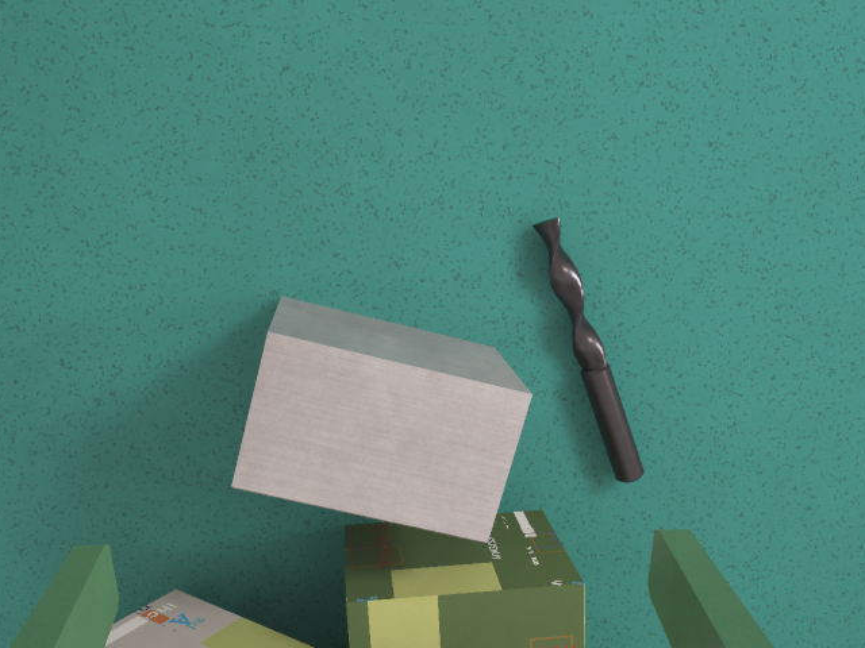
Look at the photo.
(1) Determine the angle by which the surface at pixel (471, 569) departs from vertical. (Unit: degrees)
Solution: About 0 degrees
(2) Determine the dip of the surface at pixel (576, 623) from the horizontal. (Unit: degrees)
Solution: About 0 degrees
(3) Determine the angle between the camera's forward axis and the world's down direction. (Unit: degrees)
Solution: About 13 degrees
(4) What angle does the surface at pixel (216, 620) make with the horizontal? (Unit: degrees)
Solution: About 90 degrees
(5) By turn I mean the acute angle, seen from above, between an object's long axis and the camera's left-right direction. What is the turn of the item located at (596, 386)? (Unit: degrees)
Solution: About 70 degrees
